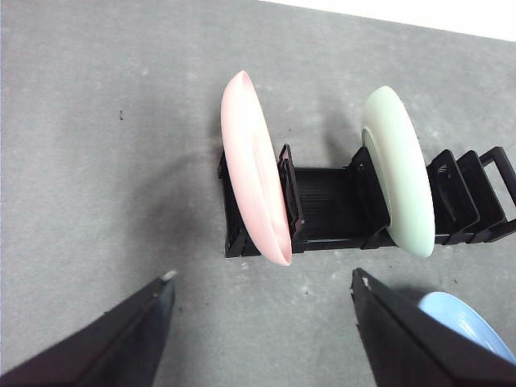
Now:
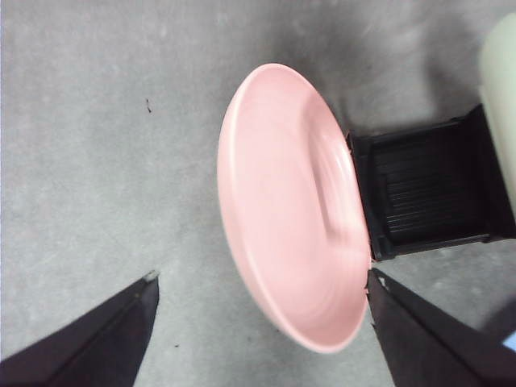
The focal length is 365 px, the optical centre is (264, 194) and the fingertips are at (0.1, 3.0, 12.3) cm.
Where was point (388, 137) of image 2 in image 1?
[302, 169]
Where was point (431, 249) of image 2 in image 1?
[328, 249]
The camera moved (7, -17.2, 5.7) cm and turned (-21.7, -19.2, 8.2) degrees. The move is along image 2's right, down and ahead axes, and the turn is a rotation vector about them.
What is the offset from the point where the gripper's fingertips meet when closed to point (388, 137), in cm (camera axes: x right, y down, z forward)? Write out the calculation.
Match in image 1: (302, 169)
Lens distortion: small
With the camera's turn undone = (302, 169) rotated by (21.7, 19.2, -8.2) degrees = (433, -10)
Shift in y = -10 - 137 = -147 px
Pixels from centre = -10 - 194 = -204 px
Depth = (focal length × move down - pixels from centre × move ahead) / shift = (365 × (-17.2) - (-204) × 5.7) / (-147) = (-6278 - (-1162.8)) / (-147) = -5115.2 / (-147) = 34.8 cm
Right of the camera = (x - centre x) × depth / focal length = (388 - 264) × 34.8 / 365 = 11.8 cm
Down from the camera = (y - centre y) × depth / focal length = (137 - 194) × 34.8 / 365 = -5.4 cm
From the fingertips = (right, down, depth) - fingertips = (11.8, -5.4, 34.8) - (0.1, 3.0, 12.3) = (11.7, -8.4, 22.5) cm
Would closing now pinch that exact spot? no
